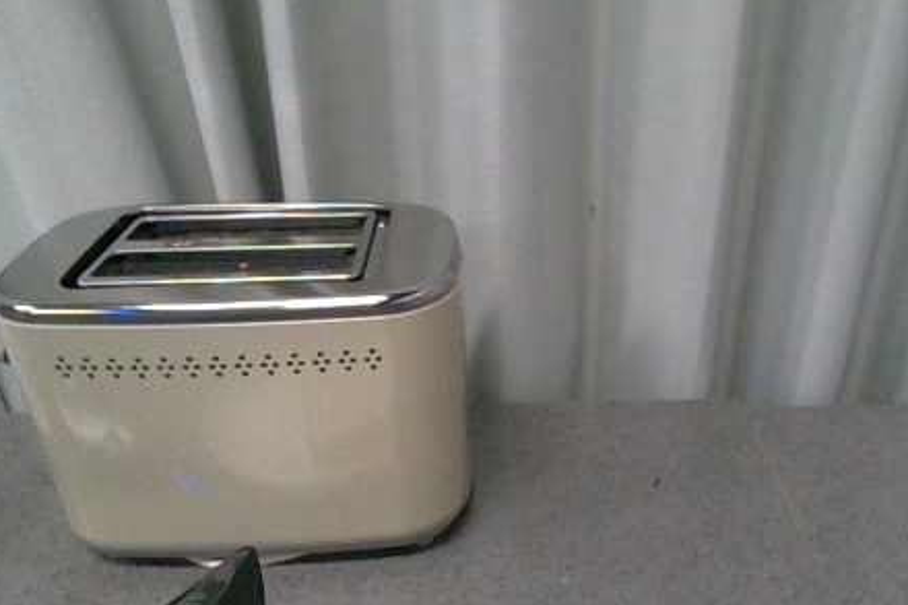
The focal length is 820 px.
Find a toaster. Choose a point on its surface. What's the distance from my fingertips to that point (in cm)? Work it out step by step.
Where the fingertips would meet: pixel (581, 570), depth ≈ 10.0 cm
Toaster: pixel (242, 370), depth ≈ 42.9 cm
Forward = object depth - fingertip depth = 42.9 - 10.0 = 32.9 cm
Right of the fingertips ≈ -15.2 cm
Down from the fingertips ≈ -3.1 cm
Straight-line distance = sqrt(forward^2 + right^2 + down^2) = sqrt(32.9^2 + (-15.2)^2 + (-3.1)^2) = 36.4 cm
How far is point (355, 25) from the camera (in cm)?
57.5
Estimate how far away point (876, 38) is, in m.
0.538
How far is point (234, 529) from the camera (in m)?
0.487
